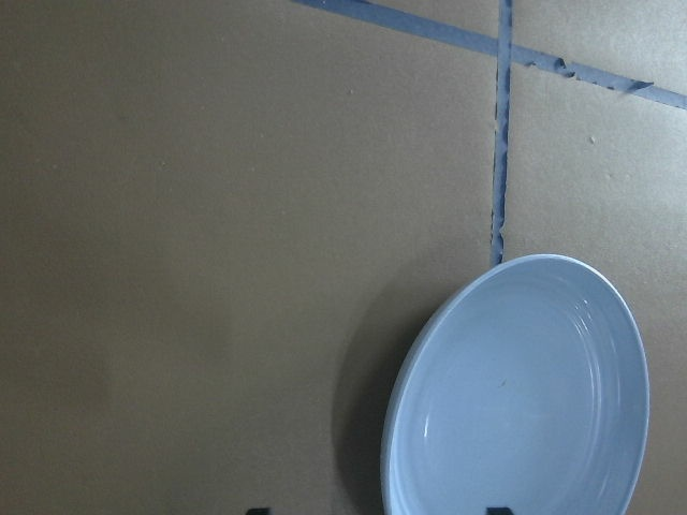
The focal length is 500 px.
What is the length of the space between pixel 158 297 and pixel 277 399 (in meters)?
0.071

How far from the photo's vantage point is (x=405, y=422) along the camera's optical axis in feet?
0.824

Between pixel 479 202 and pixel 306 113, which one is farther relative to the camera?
pixel 479 202

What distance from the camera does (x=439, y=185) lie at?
26.7 centimetres

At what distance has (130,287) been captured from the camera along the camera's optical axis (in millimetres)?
198

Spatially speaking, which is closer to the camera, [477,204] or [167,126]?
[167,126]

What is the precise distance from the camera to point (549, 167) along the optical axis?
30.5cm

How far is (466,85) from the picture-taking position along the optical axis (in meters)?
0.273

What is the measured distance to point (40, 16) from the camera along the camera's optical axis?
0.590 ft

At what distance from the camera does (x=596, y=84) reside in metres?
0.323

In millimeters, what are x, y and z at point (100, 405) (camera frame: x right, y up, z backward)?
(-95, -56, -194)

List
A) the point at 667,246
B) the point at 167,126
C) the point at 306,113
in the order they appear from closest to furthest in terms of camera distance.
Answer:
the point at 167,126
the point at 306,113
the point at 667,246

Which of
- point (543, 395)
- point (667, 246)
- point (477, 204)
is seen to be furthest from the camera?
point (667, 246)

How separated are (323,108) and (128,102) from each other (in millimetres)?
85

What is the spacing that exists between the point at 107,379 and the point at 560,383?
258 millimetres

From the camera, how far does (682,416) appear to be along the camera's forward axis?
1.262ft

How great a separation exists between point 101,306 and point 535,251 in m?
0.238

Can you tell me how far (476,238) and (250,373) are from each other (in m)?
0.144

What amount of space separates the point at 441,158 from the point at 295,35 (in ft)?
0.318

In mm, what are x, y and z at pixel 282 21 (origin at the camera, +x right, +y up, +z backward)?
(-27, 107, -223)

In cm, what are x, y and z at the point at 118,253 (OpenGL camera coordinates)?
(-8.8, 0.3, -19.5)

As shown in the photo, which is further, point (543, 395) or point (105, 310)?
point (543, 395)

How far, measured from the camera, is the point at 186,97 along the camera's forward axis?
0.672 ft
